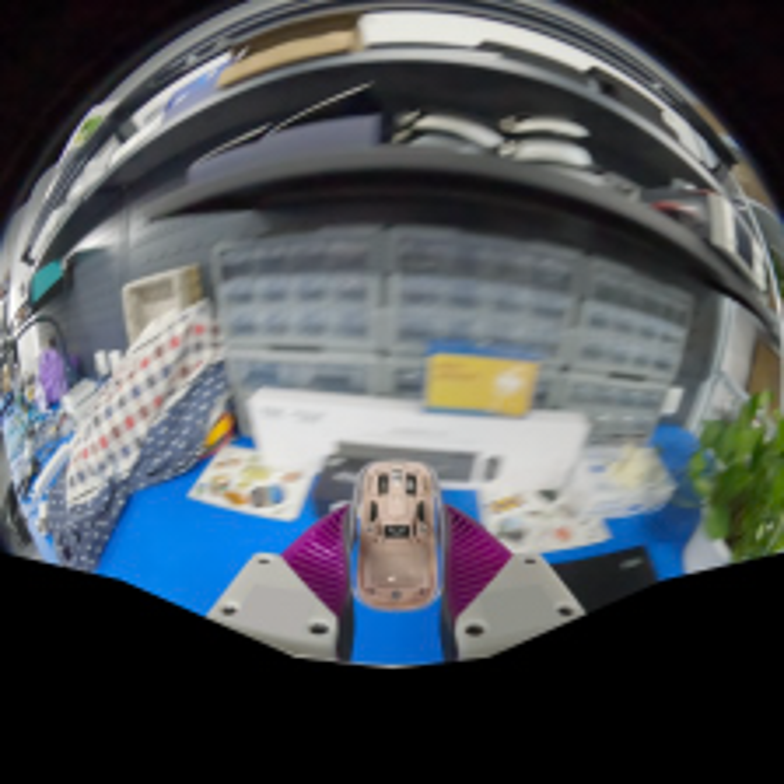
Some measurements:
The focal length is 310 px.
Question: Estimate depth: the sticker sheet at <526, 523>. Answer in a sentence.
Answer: It's 40.8 centimetres away.

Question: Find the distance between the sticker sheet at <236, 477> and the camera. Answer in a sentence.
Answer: I'd say 48.1 centimetres.

